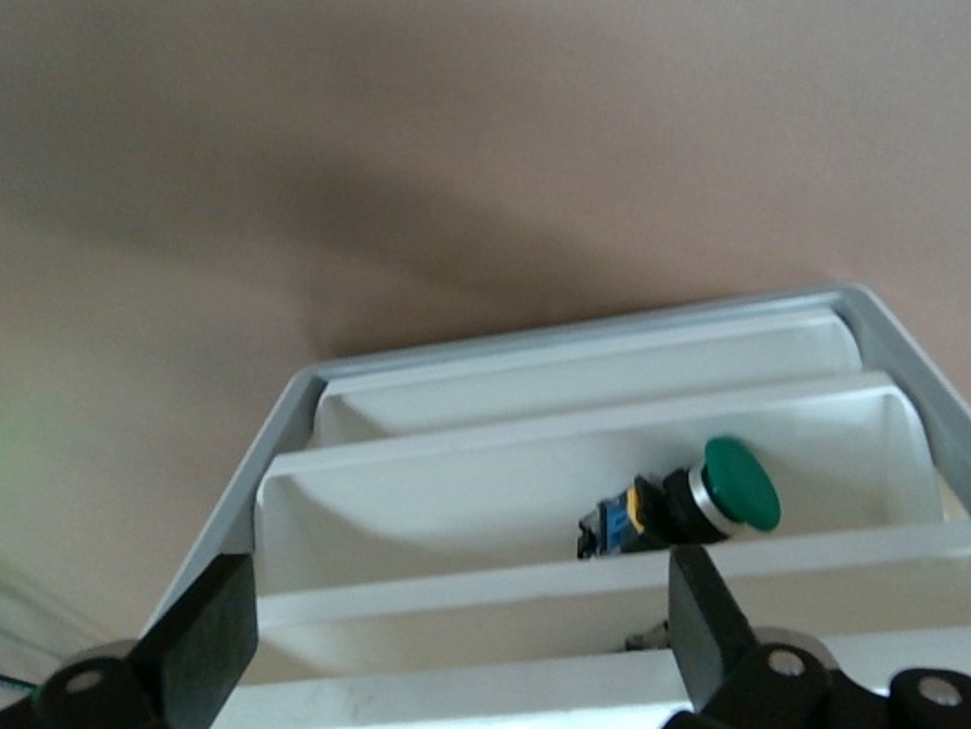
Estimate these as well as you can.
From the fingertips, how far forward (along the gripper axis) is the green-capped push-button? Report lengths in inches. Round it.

4 inches

